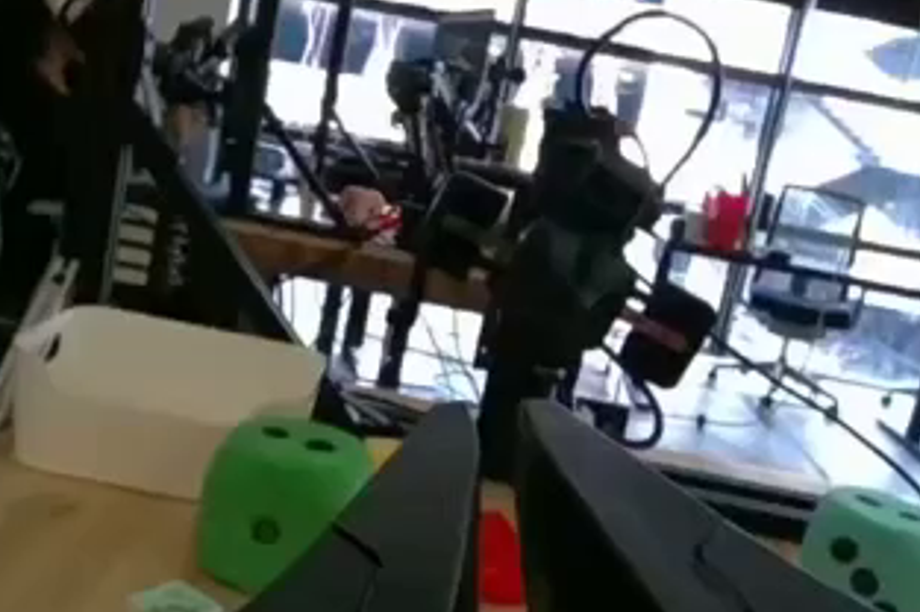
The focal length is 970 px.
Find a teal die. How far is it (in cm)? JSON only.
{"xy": [880, 545], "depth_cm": 59.6}
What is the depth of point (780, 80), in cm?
453.9
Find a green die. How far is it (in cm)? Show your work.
Location: (292, 469)
Opposite edges: (203, 569), (323, 428)
Size in pixels = sqrt((323 - 203)^2 + (569 - 428)^2) = 185 px
Physical size: about 9.9 cm
Distance from the camera = focal length * physical size / size in pixels = 970 * 9.9 / 185 = 51.9 cm
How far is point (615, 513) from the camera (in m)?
0.077
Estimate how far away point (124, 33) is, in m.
0.724
